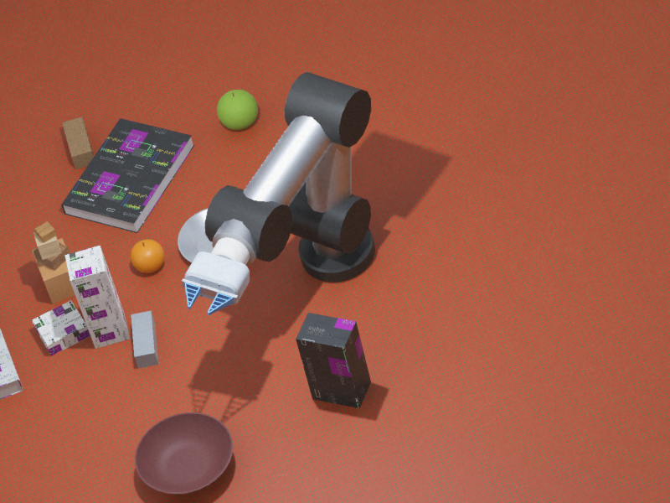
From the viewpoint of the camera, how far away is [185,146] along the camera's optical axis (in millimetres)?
4851

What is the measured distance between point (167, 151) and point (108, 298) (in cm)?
46.6

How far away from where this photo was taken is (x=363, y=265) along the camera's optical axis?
457.6 cm

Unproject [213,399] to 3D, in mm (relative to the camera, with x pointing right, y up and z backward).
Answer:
(-219, -268, -4447)

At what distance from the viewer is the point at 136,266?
4649 mm

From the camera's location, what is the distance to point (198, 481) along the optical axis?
170.27 inches

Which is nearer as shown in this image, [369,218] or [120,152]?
[369,218]

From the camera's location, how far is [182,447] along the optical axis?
4.381 meters

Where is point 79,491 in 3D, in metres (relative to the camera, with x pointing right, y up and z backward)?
(-0.455, -0.426, -4.359)

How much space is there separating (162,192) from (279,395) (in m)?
0.585

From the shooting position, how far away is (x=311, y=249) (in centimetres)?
460.1

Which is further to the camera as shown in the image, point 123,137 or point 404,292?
point 123,137

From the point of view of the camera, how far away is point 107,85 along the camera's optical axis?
198.30 inches

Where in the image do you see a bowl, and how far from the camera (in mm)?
(183, 453), 4372 mm

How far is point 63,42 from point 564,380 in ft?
4.684

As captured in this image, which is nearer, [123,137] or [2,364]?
[2,364]

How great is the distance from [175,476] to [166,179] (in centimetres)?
71.6

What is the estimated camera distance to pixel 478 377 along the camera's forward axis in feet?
14.372
